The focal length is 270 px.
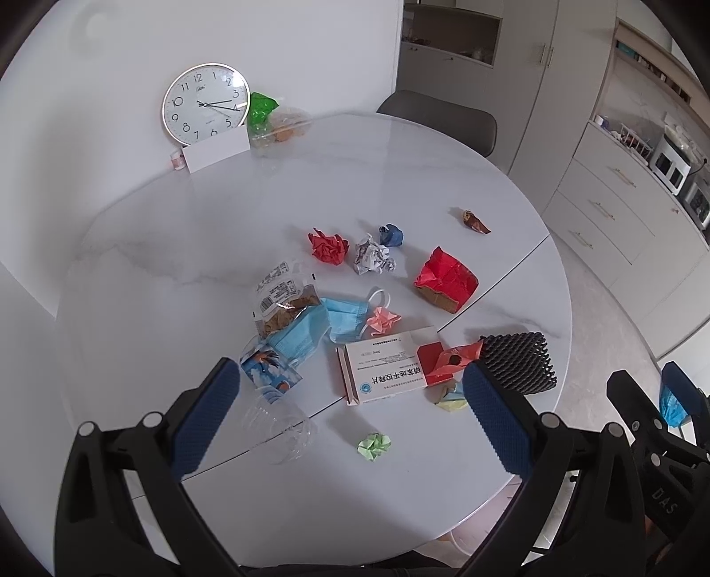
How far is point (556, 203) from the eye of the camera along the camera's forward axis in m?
1.509

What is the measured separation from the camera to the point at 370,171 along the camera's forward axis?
622 millimetres

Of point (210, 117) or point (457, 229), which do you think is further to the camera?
point (210, 117)

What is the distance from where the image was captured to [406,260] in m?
0.463

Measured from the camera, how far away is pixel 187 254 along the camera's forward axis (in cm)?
46.1

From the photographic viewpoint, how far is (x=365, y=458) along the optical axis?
28.7 cm

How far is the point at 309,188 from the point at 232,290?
0.293 metres

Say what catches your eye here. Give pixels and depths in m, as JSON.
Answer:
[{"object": "table", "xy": [177, 248], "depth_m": 0.470}]

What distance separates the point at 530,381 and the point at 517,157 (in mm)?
1993

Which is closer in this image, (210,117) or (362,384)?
(362,384)

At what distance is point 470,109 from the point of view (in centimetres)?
81.7

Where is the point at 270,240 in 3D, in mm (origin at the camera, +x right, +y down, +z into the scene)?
(-144, -89, 482)

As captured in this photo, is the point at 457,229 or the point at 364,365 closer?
the point at 364,365

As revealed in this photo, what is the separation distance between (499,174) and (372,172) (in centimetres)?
39.8

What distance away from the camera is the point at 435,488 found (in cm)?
26.2

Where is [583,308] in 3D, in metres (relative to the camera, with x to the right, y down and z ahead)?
(1.546, 0.124, 1.304)

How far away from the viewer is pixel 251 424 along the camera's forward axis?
0.303 m

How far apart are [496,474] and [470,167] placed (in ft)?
2.428
